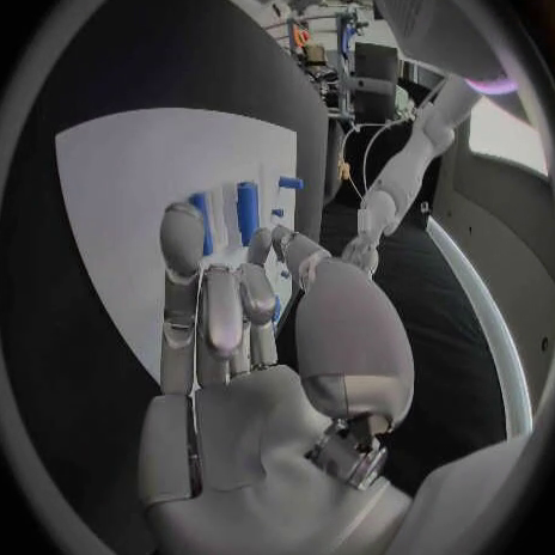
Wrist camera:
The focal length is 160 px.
How far off is the surface at (x=227, y=115) from whoever took this picture?
Answer:
0.136 meters
the surface at (x=389, y=266) further than 1.1 meters from cam
Answer:
Yes
Camera distance of the surface at (x=419, y=300)?
Answer:
1.143 meters
Tell me the distance between the camera and the surface at (x=316, y=169).
Answer:
0.512 meters
Estimate the camera's range to the surface at (x=194, y=165).
Answer:
0.122 meters
Need to know the nearer one: the surface at (x=241, y=165) or the surface at (x=299, y=157).
Answer:
The surface at (x=241, y=165)
Say how far the surface at (x=194, y=165) is from the surface at (x=419, y=300).
Answer:
1.736 meters
